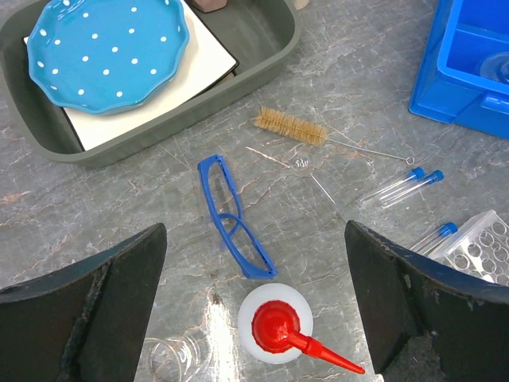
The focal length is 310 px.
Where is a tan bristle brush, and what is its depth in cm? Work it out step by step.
Position in the image: (271, 119)
Edge pixels: (258, 115), (327, 138)
Size in the image = sqrt((327 - 258)^2 + (138 - 115)^2) = 73 px
Real size: about 8.9 cm
Depth = focal length * real size / size in the image = 310 * 8.9 / 73 = 37.8 cm
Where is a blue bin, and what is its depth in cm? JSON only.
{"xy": [441, 95], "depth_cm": 35.6}
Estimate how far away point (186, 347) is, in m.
0.32
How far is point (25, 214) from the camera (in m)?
0.38
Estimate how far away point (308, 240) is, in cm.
35.5
